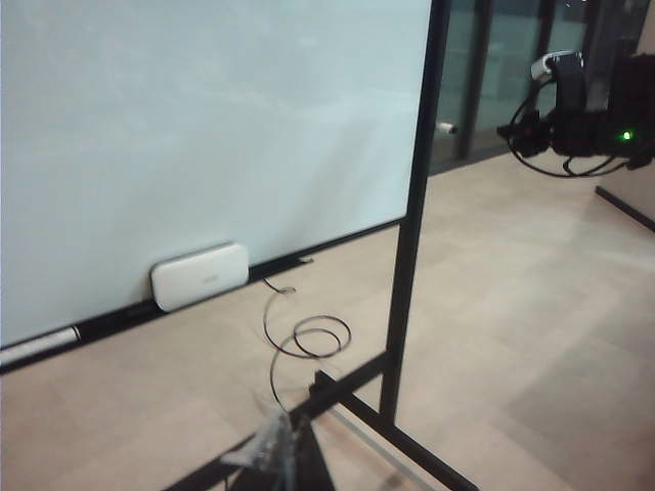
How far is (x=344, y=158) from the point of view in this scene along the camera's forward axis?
2.458 feet

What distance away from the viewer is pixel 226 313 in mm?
1809

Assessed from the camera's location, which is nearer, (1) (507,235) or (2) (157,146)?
(2) (157,146)

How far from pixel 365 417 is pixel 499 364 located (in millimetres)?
592

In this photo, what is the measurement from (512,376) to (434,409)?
325 millimetres

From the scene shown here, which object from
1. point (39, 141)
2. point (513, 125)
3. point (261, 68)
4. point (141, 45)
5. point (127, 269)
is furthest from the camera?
point (513, 125)

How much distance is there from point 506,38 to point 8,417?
3.752 meters

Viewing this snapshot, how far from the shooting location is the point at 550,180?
3.662m

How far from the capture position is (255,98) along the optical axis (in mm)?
601

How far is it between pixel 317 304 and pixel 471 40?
8.161 feet

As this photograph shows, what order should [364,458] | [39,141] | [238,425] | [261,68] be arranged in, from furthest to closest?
1. [238,425]
2. [364,458]
3. [261,68]
4. [39,141]

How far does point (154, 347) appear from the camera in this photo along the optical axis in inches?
63.14

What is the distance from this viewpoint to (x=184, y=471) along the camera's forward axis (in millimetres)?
1160

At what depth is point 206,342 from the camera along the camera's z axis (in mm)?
1639

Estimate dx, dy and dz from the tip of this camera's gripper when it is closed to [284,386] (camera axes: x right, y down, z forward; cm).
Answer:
(-15.4, 39.6, 135.1)

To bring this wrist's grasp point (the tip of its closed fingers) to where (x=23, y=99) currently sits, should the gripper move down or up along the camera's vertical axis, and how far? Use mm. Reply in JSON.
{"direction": "up", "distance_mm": 175}

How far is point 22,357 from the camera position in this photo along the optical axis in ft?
1.593

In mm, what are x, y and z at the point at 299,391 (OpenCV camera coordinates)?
(-114, 445, 1429)

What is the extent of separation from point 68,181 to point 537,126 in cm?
56.4

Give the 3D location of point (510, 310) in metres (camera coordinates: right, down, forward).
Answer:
(0.705, 0.259, 1.890)

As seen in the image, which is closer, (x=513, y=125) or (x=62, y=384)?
(x=513, y=125)

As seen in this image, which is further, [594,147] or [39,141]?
[594,147]

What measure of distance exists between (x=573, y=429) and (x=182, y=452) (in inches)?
42.39

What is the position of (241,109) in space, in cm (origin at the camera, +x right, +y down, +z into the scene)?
(-12.1, -17.4, 59.2)

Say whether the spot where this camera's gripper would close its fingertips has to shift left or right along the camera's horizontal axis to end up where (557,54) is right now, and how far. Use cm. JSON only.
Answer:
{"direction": "right", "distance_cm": 29.3}

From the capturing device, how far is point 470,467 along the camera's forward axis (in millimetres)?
1194

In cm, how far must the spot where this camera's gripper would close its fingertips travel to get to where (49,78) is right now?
47.7
